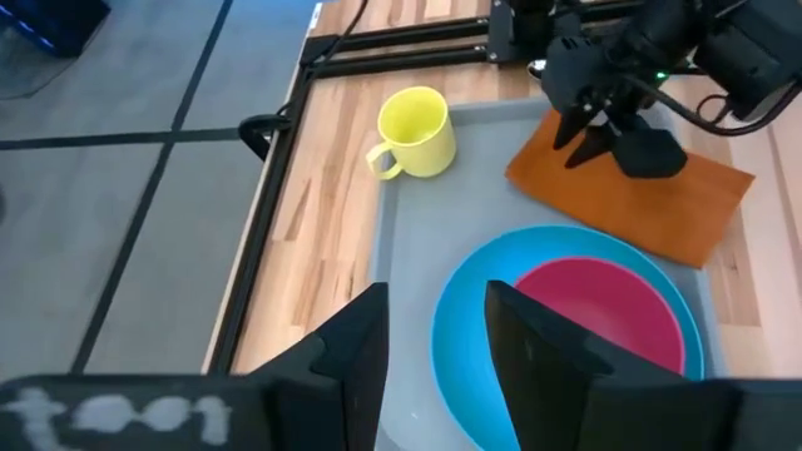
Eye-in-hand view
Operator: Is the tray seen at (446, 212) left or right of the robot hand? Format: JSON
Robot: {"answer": "right"}
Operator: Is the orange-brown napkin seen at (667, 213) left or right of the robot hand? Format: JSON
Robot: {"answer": "right"}
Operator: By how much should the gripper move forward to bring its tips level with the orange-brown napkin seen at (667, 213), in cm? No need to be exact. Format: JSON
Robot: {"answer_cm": 32}
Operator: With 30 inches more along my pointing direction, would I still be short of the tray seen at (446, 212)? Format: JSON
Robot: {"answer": false}
